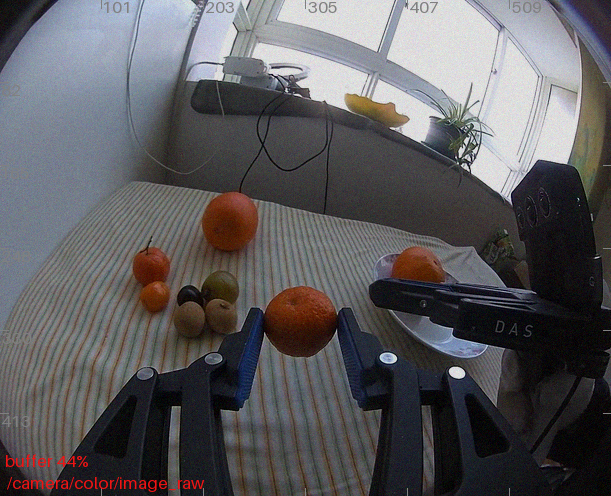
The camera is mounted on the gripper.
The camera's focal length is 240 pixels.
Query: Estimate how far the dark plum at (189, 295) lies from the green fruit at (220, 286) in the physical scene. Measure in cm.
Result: 2.8 cm
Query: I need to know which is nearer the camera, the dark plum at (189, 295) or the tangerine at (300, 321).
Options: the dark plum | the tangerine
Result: the tangerine
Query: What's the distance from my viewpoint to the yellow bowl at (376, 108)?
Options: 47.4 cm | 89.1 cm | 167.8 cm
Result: 47.4 cm
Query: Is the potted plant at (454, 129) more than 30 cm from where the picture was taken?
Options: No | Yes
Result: Yes
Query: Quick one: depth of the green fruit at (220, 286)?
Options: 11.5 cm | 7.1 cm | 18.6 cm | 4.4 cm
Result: 18.6 cm
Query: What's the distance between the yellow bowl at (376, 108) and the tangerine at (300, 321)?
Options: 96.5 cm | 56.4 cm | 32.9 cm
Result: 56.4 cm
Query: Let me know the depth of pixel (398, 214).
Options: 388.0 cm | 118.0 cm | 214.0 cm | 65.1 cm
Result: 65.1 cm
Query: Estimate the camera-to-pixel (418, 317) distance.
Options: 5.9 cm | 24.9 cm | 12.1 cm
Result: 24.9 cm
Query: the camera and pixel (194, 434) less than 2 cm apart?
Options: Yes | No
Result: No
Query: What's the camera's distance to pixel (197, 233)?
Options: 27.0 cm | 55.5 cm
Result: 27.0 cm
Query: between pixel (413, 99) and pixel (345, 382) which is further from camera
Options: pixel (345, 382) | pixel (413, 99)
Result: pixel (413, 99)
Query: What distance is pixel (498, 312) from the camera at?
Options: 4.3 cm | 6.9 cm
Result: 6.9 cm
